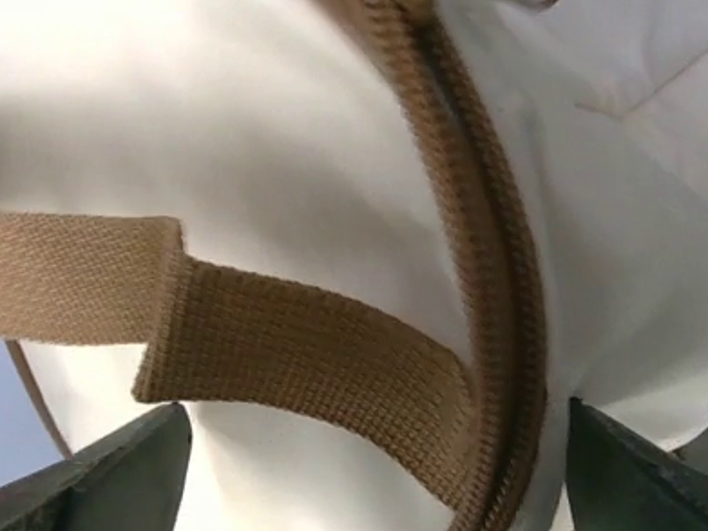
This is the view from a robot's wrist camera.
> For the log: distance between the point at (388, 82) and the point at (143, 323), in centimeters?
5.2 centimetres
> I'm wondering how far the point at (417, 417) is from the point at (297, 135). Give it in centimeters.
4.8 centimetres
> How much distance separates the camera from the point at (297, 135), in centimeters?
11.5 centimetres
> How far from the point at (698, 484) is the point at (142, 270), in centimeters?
8.7 centimetres
